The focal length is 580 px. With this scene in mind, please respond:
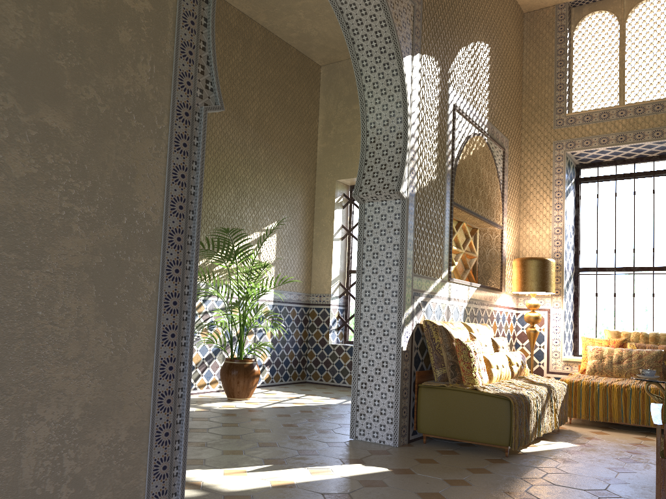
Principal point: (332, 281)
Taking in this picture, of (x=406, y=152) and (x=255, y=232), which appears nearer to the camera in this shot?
(x=406, y=152)

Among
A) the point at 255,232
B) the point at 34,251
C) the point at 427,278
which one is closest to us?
the point at 34,251

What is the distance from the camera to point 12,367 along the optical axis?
325cm

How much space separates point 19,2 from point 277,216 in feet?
32.4

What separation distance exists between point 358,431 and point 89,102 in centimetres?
518

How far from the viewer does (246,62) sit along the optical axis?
40.4ft

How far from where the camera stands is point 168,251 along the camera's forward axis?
4.17 m

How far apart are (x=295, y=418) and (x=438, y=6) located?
21.1 ft

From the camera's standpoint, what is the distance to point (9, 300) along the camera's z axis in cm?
324

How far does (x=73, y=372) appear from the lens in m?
3.56

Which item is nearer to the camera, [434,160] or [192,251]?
[192,251]

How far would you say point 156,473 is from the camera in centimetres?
407

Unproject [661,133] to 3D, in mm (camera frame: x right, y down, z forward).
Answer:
(5816, -2628, 10208)

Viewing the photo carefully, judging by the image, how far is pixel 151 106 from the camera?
4059mm

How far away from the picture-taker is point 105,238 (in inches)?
148

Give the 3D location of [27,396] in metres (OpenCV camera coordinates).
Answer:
(-1.76, 0.66, 3.32)

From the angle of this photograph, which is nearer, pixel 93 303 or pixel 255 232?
pixel 93 303

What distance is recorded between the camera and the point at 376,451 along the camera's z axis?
22.4 feet

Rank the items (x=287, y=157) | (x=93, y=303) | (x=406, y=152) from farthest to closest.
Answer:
(x=287, y=157)
(x=406, y=152)
(x=93, y=303)

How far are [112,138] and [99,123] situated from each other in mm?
123

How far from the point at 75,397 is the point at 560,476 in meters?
4.85

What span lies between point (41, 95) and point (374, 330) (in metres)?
4.90

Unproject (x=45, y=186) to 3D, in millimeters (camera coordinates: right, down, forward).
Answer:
(-1706, -567, 3414)
